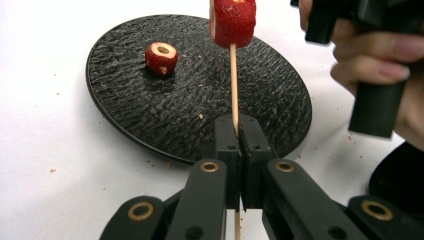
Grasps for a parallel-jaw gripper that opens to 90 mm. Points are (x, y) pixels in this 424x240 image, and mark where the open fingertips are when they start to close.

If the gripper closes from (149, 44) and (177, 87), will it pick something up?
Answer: Yes

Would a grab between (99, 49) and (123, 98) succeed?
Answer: No

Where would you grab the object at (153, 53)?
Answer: [[133, 59], [187, 68]]

